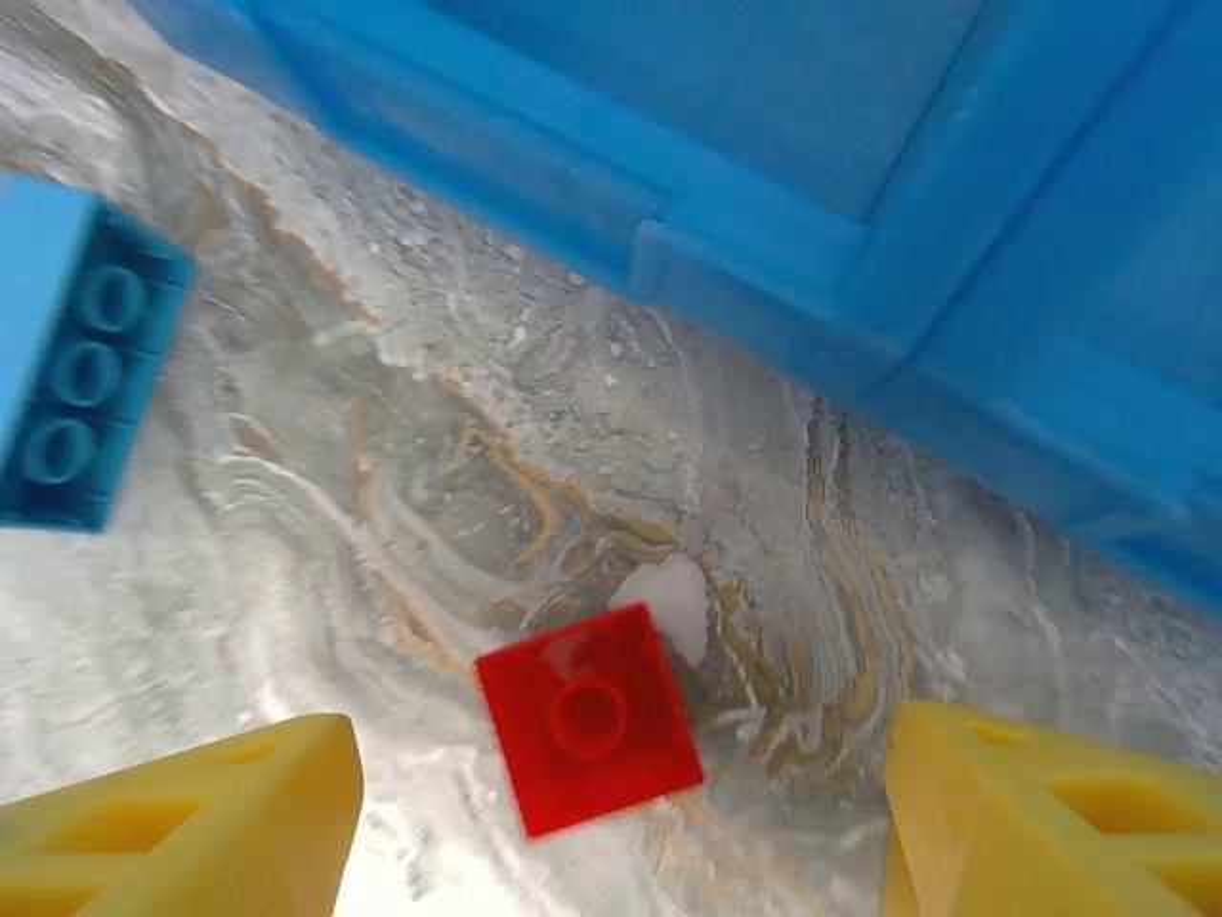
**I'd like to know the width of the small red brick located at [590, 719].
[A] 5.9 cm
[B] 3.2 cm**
B

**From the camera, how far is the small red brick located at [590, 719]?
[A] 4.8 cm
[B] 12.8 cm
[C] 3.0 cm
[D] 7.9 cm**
B

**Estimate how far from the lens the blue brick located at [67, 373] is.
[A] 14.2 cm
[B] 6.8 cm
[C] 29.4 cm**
A

